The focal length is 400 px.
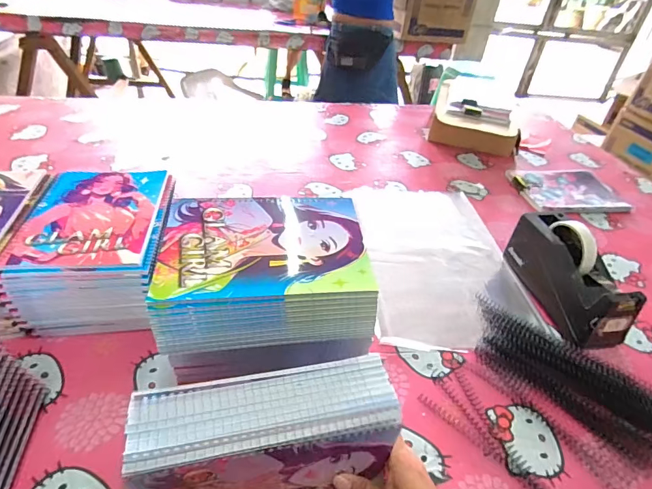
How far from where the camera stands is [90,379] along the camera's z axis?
462mm

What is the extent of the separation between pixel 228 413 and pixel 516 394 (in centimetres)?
36.0

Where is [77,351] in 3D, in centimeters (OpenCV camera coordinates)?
(-30.0, 12.9, 48.7)

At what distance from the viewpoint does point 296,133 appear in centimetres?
103.0

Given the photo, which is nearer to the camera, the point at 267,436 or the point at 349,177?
the point at 267,436

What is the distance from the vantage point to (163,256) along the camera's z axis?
0.376 meters

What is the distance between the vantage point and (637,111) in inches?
70.27

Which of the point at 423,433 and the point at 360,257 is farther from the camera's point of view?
the point at 423,433

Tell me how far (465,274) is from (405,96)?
1608mm

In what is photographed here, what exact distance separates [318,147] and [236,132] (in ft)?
0.734

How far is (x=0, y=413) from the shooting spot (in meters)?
0.369

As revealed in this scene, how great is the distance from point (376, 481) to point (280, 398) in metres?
0.128

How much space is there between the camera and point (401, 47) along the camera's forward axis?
1913 mm

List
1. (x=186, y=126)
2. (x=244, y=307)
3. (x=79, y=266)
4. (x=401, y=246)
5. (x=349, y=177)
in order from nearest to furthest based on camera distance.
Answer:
(x=244, y=307)
(x=79, y=266)
(x=401, y=246)
(x=349, y=177)
(x=186, y=126)

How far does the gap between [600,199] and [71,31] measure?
6.948 ft

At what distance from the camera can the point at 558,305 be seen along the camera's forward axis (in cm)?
57.3

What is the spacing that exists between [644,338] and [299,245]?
0.537m

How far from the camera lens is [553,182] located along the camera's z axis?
35.51 inches

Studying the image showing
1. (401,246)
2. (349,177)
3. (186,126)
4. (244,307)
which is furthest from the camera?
(186,126)

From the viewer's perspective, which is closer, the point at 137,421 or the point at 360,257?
the point at 137,421

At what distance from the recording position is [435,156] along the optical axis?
3.196 ft

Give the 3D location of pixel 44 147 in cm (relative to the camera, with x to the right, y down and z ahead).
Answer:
(-60.3, -20.7, 86.1)

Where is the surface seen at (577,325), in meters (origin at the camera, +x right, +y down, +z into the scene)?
(0.342, 0.110, 0.545)
